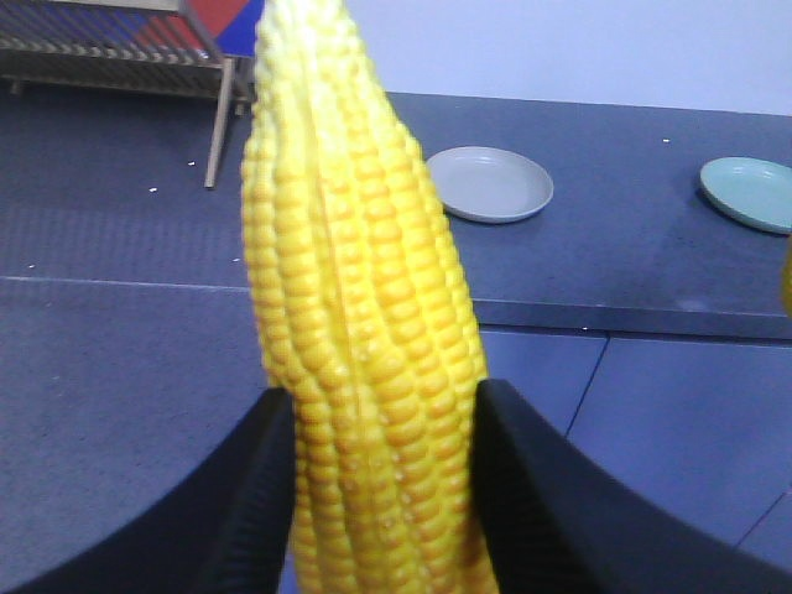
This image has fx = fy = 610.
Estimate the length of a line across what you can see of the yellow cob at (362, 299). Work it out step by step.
Actual size ≈ 4.1 cm
Endpoints: (257, 316), (464, 283)
Size in the image = √((464 - 257)² + (316 - 283)²) = 210 px
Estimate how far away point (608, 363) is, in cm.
83.2
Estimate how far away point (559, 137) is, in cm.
112.1
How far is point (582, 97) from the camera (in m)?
1.256
